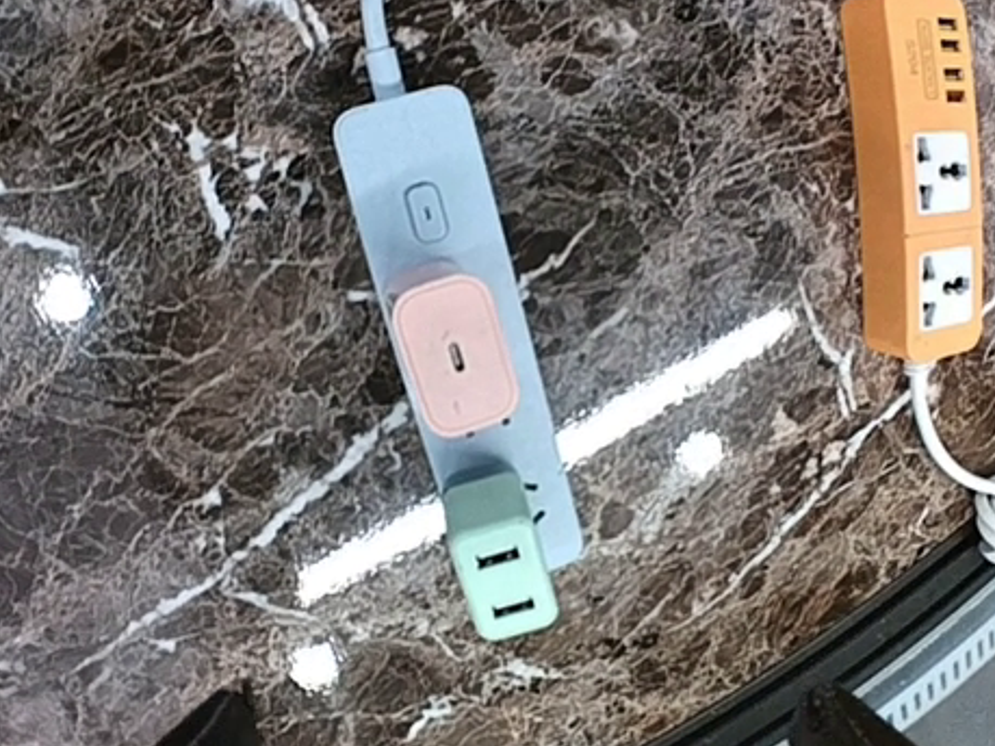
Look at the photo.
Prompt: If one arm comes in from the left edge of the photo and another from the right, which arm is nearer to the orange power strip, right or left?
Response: Right.

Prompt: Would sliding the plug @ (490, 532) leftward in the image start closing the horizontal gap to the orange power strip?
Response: No.

